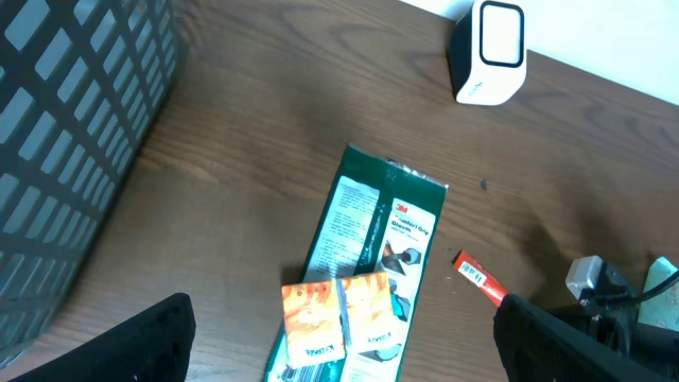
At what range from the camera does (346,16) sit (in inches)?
19.60

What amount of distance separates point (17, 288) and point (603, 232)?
26.18 inches

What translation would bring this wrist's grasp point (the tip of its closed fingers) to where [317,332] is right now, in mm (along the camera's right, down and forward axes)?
(-23, 101, 234)

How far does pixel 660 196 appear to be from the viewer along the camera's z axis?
0.56 meters

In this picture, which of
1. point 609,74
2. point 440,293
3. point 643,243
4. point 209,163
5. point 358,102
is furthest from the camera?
point 609,74

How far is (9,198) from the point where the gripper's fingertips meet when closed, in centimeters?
20.1

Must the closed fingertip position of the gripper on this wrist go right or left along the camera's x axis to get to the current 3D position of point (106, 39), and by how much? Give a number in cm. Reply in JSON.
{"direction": "left", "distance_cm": 14.9}

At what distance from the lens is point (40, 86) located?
17.5 cm

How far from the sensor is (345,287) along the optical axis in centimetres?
34.7

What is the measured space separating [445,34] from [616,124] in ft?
1.11

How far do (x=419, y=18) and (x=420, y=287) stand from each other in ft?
1.32

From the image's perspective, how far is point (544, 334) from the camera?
74 millimetres

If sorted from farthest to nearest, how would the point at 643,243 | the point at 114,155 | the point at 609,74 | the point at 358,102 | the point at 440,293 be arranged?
the point at 609,74
the point at 643,243
the point at 358,102
the point at 440,293
the point at 114,155

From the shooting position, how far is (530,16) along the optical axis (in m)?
0.52

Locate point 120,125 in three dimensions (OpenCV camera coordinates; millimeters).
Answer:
(-186, -56, 286)

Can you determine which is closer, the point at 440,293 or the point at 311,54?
the point at 440,293

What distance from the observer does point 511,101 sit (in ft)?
1.75

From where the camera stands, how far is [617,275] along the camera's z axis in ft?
1.10

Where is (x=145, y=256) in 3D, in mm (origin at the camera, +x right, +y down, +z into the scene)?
(-199, 65, 345)

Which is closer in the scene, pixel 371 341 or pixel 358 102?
pixel 371 341

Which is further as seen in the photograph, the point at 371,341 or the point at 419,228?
the point at 419,228

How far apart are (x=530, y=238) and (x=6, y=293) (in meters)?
0.54

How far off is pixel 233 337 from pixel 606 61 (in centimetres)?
70.7

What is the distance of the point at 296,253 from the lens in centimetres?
38.4

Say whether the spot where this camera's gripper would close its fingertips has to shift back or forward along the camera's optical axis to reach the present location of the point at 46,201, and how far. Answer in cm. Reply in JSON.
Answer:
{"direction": "forward", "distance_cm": 12.3}

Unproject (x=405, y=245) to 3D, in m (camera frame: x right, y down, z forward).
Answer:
(0.075, 0.064, 0.410)
